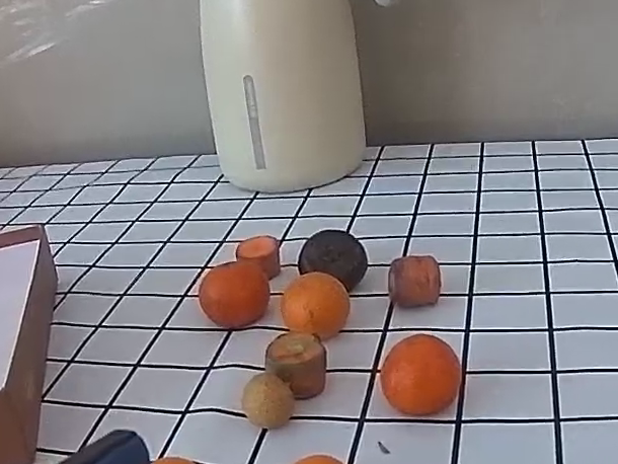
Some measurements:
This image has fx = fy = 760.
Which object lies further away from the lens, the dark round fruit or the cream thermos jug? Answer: the cream thermos jug
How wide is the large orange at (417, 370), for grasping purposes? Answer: 1.5 inches
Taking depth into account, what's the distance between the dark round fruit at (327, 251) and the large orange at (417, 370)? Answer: 5.5 inches
